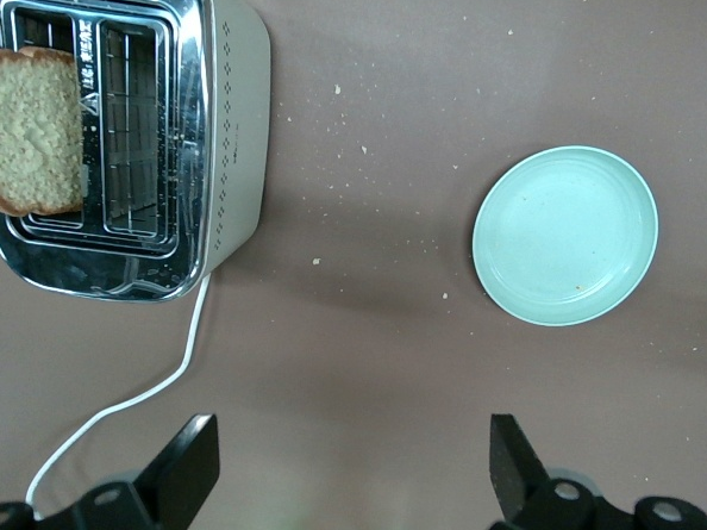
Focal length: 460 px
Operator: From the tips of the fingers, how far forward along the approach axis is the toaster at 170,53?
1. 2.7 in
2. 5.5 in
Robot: 2
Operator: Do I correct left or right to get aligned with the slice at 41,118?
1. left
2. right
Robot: 1
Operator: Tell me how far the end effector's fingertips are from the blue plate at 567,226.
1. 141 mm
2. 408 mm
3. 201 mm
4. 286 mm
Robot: 2
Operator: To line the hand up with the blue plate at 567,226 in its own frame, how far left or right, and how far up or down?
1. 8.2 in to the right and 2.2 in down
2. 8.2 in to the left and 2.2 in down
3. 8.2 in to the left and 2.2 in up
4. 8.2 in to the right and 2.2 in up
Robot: 4
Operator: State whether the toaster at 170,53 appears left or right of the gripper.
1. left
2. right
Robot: 1
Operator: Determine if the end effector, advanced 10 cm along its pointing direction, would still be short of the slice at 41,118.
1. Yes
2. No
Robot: 1
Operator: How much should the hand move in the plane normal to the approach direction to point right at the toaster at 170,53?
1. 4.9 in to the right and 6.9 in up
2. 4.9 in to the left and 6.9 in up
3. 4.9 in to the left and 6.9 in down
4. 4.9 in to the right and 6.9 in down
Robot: 2
